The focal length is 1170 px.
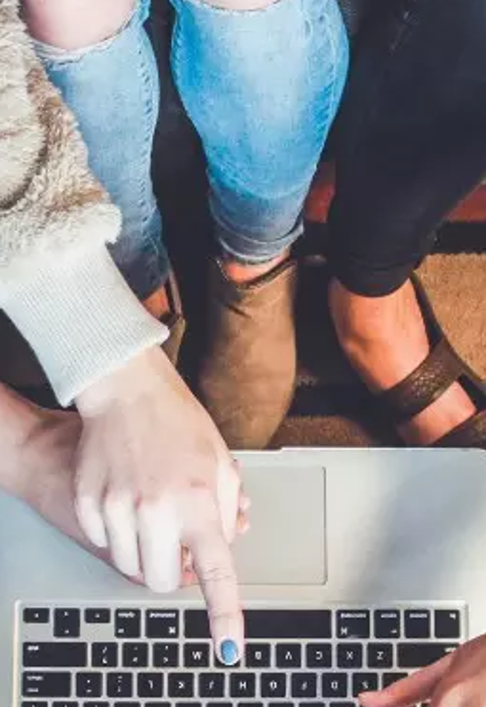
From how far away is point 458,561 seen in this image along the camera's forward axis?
2.59 ft

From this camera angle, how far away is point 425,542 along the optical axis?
2.61 feet

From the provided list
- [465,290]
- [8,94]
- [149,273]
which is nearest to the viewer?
[8,94]

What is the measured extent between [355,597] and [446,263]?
63 centimetres

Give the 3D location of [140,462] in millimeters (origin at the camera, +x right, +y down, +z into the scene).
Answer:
(-63, 67, 721)

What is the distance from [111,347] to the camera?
29.0 inches

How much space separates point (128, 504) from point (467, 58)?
0.49m

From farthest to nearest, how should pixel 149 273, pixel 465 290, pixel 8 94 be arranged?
pixel 465 290
pixel 149 273
pixel 8 94

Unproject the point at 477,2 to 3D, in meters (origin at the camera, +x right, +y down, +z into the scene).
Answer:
(0.19, -0.28, 0.95)

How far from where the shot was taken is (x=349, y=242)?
3.70 feet

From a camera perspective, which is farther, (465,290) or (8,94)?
(465,290)

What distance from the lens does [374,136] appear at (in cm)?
103

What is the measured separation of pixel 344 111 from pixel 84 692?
1.82 ft

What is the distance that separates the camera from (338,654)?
79 cm

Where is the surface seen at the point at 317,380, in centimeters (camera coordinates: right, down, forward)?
(8, 3, 130)

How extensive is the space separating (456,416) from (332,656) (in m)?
0.47

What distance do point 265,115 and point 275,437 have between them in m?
0.45

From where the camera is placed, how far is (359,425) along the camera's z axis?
1.28 meters

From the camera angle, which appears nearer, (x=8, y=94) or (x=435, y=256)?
(x=8, y=94)

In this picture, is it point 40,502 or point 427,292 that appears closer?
point 40,502

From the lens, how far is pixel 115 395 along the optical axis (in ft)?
2.43

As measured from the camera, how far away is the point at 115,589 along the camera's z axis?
2.57 ft

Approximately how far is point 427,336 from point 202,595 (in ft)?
1.84
